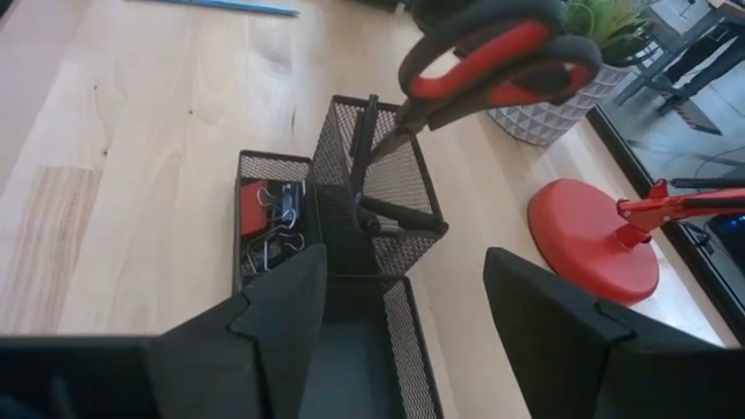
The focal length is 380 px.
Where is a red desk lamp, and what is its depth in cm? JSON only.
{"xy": [590, 228], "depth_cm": 38.7}
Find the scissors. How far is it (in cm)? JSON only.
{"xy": [531, 80], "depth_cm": 15.4}
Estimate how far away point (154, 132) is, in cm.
29.1
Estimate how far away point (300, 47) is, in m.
0.43
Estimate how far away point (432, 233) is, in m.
0.20
